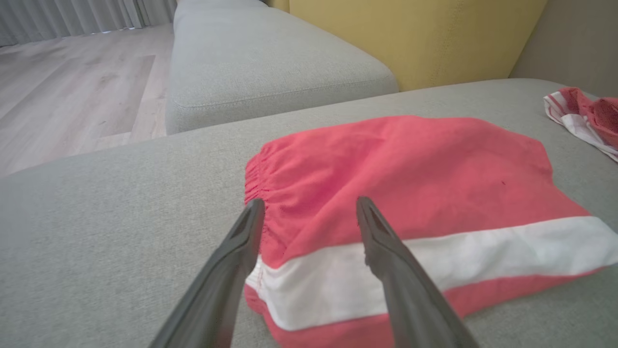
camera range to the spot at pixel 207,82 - 19.5 inches
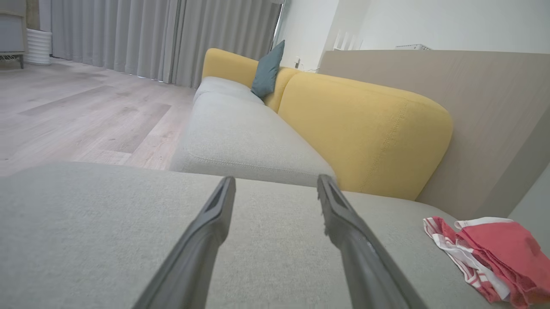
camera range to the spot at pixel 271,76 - 69.8 inches
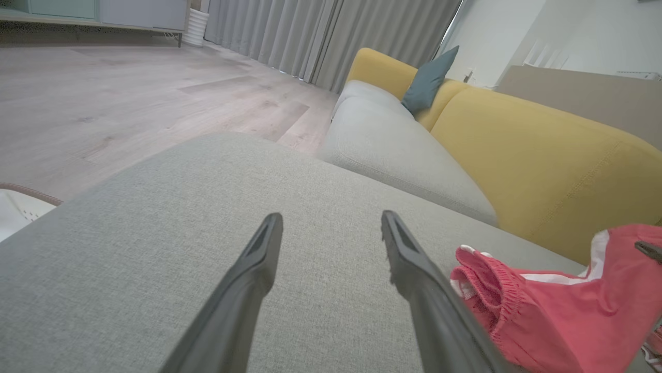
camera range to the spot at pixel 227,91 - 73.7 inches
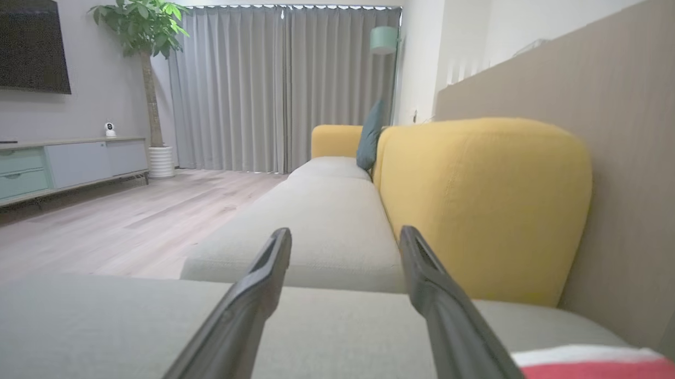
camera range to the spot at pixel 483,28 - 64.2 inches
